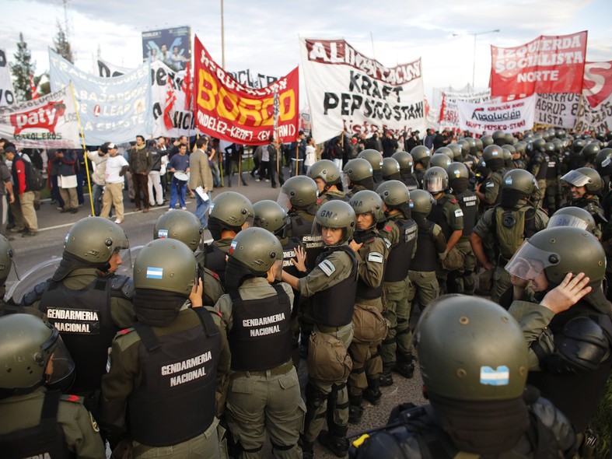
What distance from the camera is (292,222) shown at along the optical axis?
17.7 ft

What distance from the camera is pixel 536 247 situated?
2980 mm

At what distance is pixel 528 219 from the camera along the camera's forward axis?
226 inches

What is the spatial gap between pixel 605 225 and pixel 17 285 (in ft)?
24.8

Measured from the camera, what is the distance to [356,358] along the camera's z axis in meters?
4.49

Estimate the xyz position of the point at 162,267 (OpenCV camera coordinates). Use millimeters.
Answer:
(-874, 231, 2666)

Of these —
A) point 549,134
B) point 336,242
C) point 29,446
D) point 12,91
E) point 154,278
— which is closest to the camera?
point 29,446

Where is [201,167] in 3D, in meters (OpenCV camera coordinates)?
(-2.78, -1.64, 11.56)

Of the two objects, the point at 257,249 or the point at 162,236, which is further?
the point at 162,236

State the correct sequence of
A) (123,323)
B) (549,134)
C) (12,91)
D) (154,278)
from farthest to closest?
(549,134)
(12,91)
(123,323)
(154,278)

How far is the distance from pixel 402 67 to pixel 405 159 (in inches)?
201

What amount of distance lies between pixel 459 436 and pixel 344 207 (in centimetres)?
281

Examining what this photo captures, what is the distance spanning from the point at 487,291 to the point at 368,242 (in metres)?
3.43

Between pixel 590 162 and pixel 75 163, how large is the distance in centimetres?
1455

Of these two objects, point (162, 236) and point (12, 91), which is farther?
point (12, 91)

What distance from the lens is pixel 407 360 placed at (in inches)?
216

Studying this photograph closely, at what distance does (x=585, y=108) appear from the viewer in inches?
885

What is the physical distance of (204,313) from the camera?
2767 millimetres

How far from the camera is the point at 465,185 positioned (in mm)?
7460

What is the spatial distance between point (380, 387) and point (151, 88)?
11.1 meters

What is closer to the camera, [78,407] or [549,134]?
[78,407]

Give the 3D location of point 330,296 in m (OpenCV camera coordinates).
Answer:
(0.23, 0.61, 3.94)

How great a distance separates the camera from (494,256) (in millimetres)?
7010
